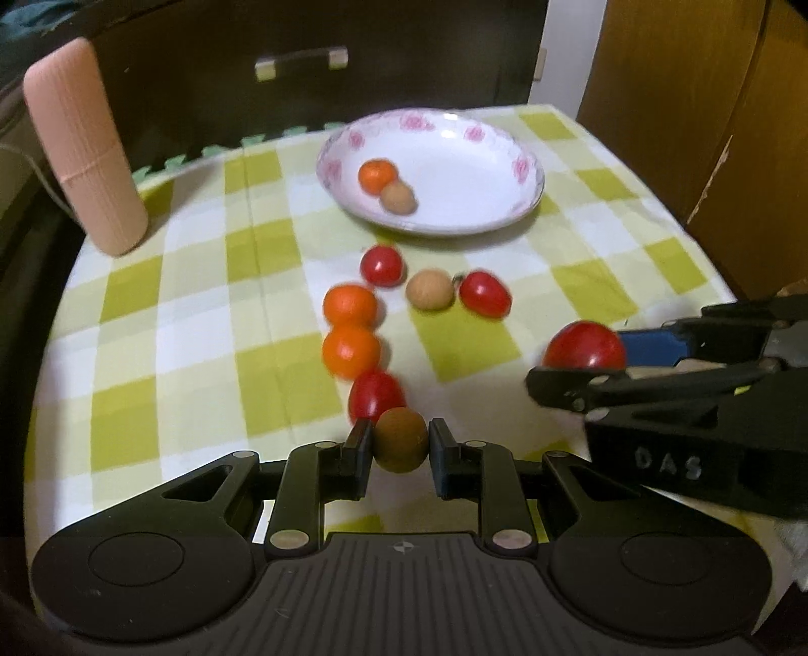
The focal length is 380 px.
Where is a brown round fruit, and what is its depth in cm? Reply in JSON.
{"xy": [400, 440], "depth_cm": 13.8}
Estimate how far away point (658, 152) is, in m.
0.620
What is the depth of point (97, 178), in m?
0.191
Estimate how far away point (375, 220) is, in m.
0.241
